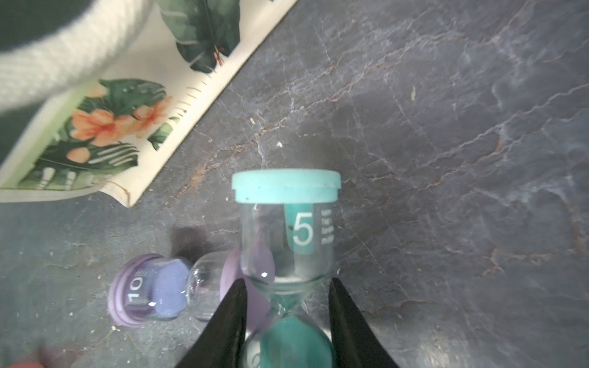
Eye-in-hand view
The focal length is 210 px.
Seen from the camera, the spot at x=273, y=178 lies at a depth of 77 mm.
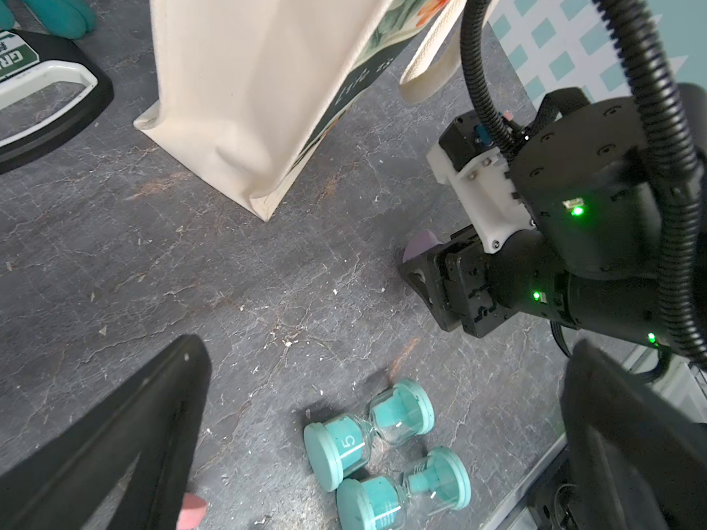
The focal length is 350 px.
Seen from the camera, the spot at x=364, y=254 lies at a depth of 380 mm.
